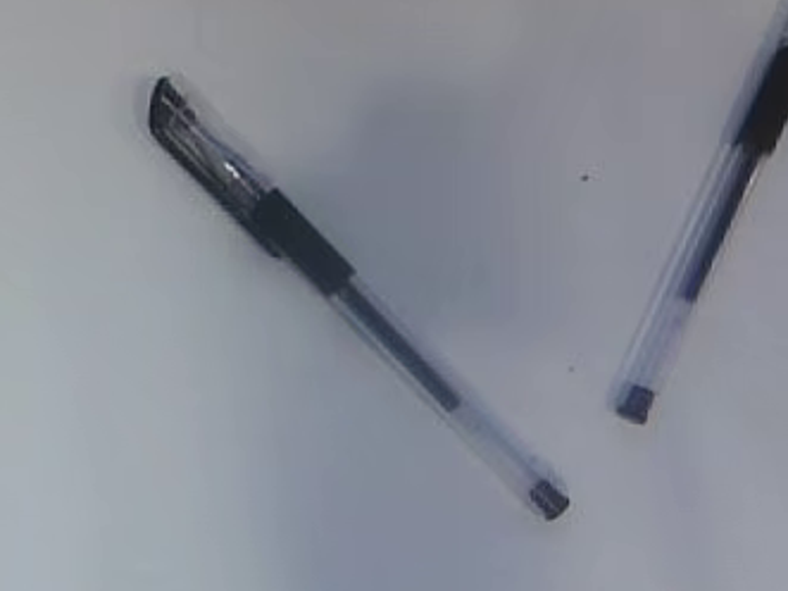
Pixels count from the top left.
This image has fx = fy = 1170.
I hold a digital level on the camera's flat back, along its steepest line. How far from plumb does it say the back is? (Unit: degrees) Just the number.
76
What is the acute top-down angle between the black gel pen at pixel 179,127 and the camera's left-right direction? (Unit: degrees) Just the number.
44
